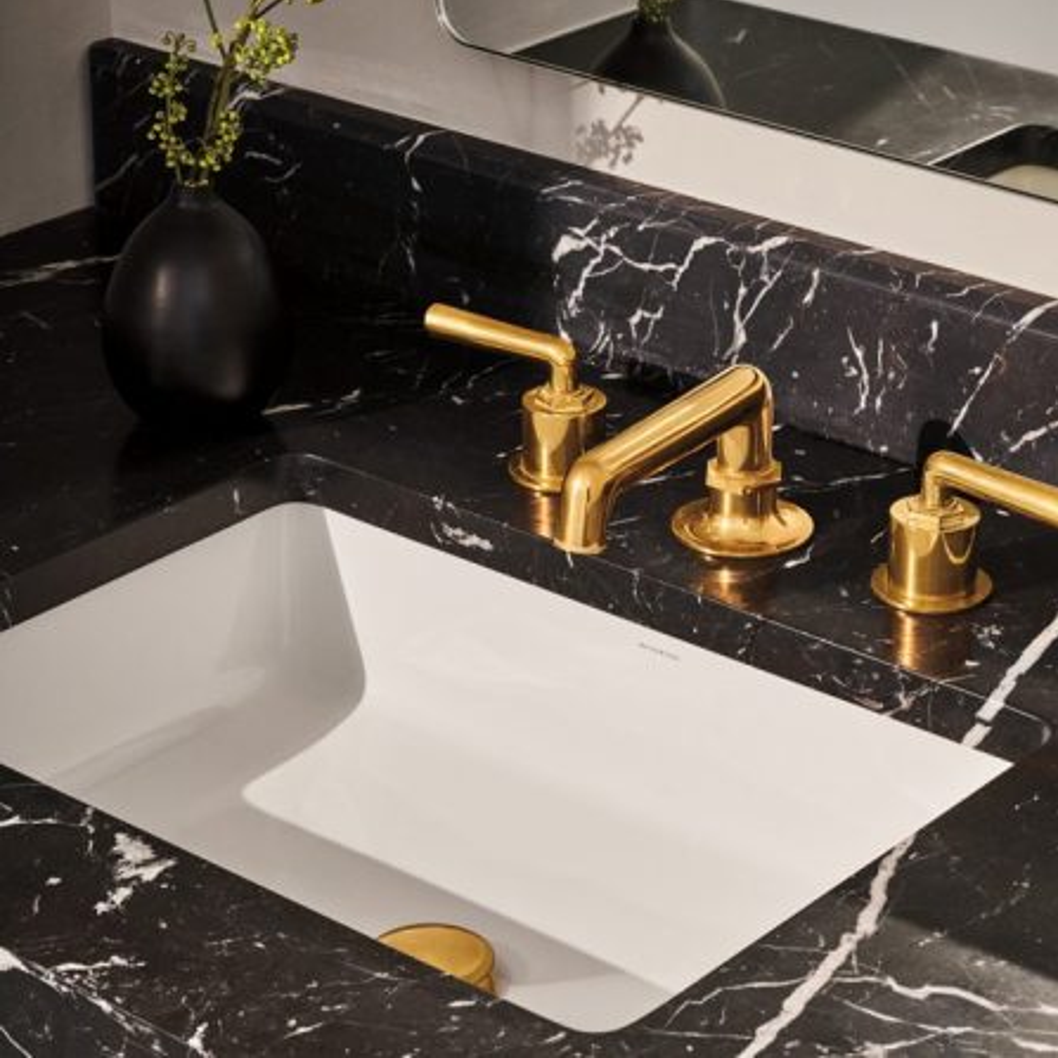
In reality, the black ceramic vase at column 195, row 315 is 0.5 feet wide.
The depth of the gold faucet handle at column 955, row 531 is 7.0 feet.
